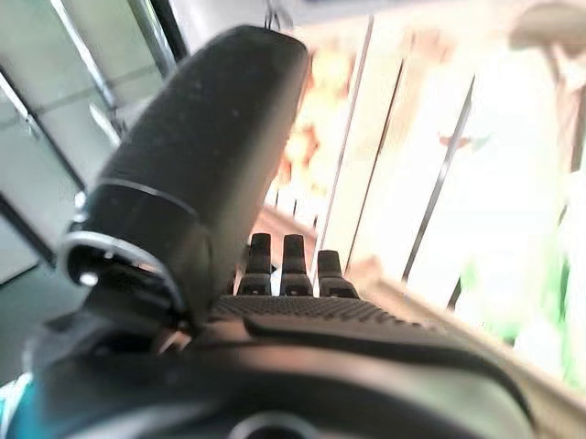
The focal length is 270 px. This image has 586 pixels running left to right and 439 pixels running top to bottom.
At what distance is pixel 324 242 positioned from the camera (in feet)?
1.401

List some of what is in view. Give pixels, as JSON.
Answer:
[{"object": "pale green vegetable", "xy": [513, 230]}]

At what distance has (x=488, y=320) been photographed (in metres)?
0.379

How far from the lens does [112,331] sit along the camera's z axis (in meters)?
0.052
